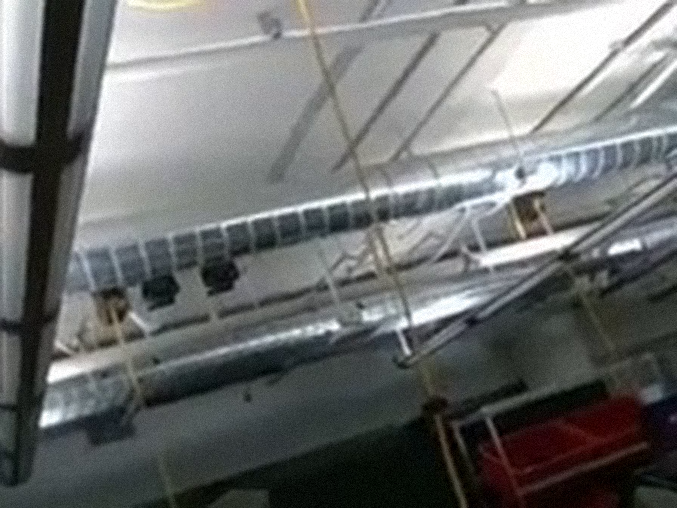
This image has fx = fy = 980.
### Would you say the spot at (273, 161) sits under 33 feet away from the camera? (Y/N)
Y

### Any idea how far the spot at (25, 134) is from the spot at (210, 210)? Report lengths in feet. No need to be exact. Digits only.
7

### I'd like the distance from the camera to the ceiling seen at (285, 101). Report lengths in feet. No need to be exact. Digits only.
13

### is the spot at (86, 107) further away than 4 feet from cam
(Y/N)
Y

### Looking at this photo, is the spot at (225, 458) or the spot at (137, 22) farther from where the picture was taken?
spot at (225, 458)

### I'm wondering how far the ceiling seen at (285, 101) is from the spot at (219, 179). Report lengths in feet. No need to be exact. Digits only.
2

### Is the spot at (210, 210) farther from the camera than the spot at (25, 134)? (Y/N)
Y

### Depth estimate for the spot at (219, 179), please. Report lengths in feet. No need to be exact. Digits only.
14

